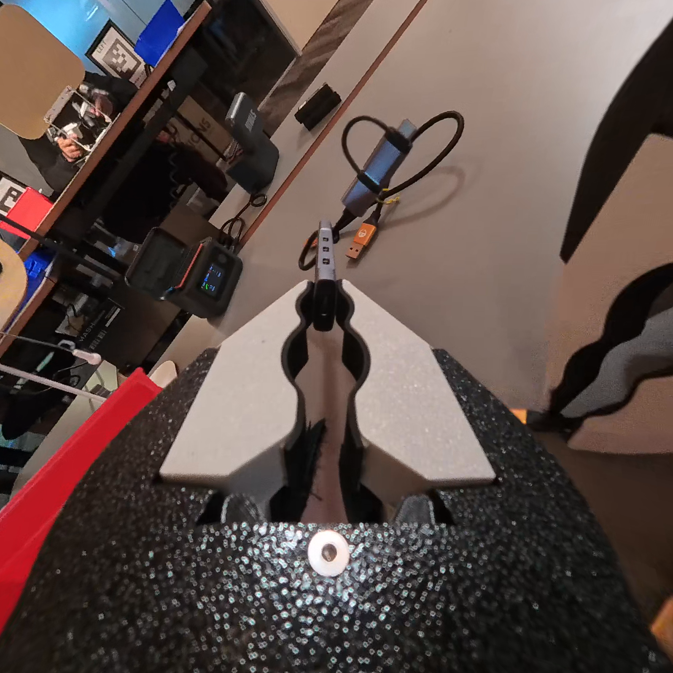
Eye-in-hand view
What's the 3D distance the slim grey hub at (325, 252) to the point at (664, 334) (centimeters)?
13.8
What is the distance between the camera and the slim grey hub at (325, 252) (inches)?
5.9
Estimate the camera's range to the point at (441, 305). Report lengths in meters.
0.203
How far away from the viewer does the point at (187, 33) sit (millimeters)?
1187
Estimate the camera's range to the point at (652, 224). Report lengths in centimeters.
8.8
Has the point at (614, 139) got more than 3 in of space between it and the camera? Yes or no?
yes
